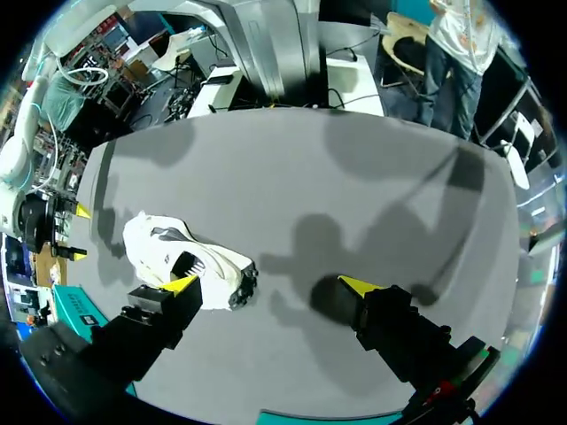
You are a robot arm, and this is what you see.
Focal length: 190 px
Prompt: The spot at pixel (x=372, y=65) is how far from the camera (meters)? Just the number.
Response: 1.193

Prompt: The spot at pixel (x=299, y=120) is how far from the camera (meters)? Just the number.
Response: 0.333

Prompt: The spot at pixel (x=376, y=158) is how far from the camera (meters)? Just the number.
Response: 0.286

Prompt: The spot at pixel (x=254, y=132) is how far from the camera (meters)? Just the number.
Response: 0.344

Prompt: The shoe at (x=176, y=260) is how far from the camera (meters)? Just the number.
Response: 0.220

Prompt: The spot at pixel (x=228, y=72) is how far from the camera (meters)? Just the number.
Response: 0.763

